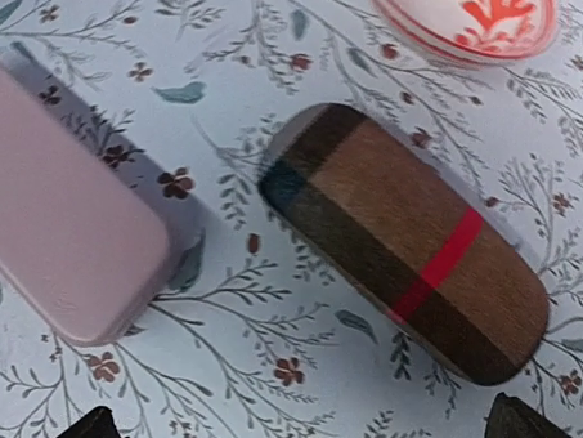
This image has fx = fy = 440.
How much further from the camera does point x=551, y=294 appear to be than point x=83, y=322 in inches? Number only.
2
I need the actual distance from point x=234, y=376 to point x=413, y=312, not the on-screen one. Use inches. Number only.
3
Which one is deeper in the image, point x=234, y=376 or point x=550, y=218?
point x=550, y=218
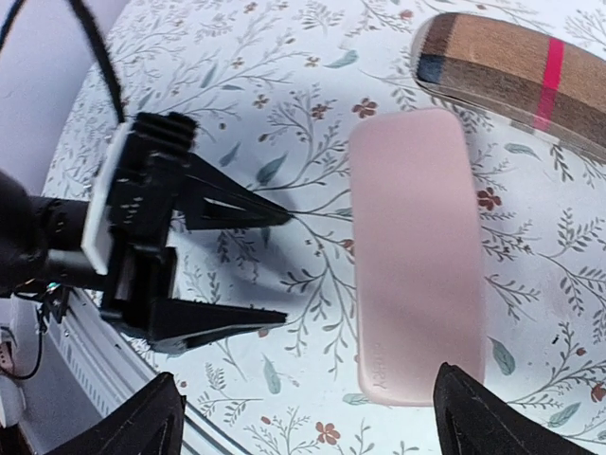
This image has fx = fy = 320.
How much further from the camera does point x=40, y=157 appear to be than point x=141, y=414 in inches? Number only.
17
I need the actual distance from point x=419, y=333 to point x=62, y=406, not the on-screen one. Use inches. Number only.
21
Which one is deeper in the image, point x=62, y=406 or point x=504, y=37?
point x=62, y=406
